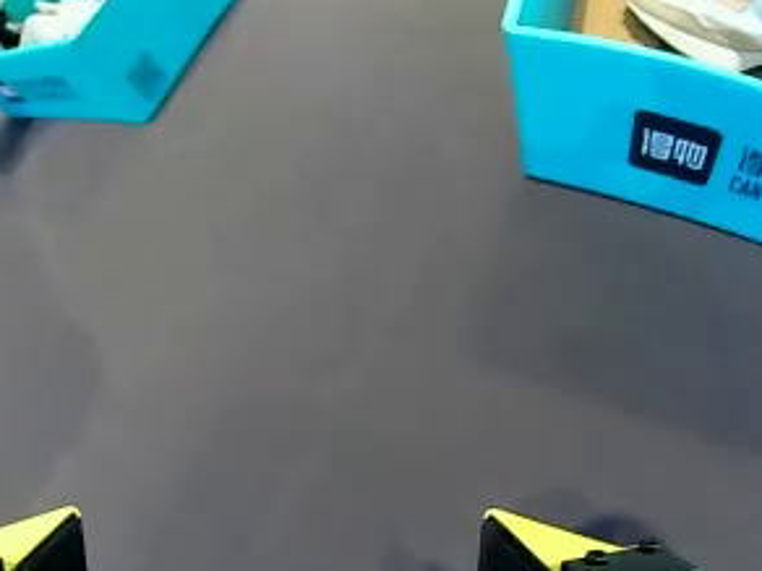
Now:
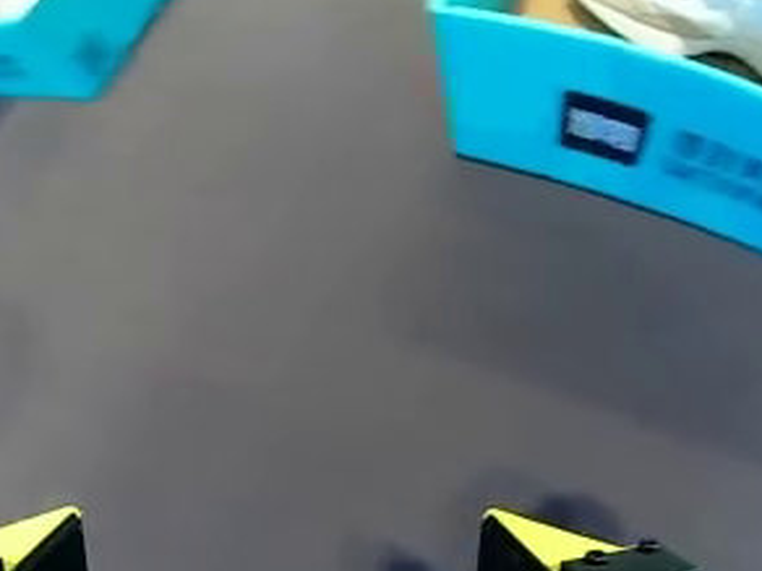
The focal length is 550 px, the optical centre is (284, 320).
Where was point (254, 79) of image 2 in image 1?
[314, 100]
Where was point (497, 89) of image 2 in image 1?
[566, 109]
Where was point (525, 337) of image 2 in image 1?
[597, 359]
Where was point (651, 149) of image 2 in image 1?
[718, 167]
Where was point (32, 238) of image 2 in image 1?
[90, 261]
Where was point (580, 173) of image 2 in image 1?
[648, 192]
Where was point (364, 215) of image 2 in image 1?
[432, 237]
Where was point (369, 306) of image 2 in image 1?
[441, 329]
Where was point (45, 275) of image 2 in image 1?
[105, 298]
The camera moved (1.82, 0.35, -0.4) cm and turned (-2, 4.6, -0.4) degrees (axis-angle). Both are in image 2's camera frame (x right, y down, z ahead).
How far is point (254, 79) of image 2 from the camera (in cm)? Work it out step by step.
In image 1: (314, 100)
Lens distortion: too large to triangulate
Depth ≈ 48.1 cm
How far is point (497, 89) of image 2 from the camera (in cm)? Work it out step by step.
In image 1: (566, 109)
Lens distortion: too large to triangulate
Depth ≈ 29.4 cm
